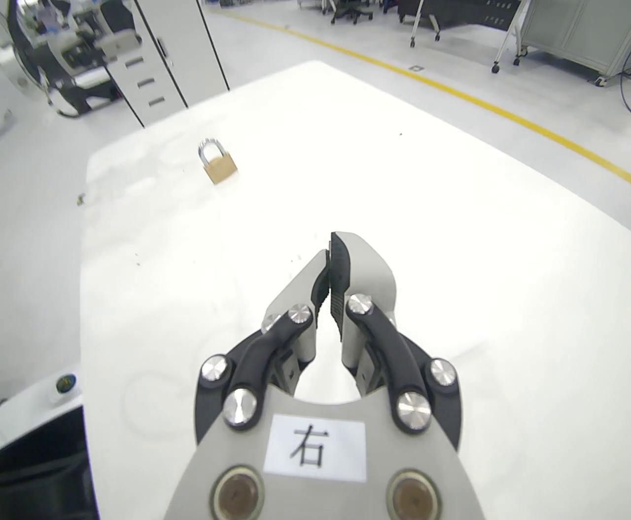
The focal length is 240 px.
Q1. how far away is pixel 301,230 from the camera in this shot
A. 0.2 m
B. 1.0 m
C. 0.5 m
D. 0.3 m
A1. D. 0.3 m

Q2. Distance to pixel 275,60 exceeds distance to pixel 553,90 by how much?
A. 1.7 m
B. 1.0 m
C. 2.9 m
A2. B. 1.0 m

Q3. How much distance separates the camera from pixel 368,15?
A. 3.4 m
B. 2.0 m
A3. A. 3.4 m

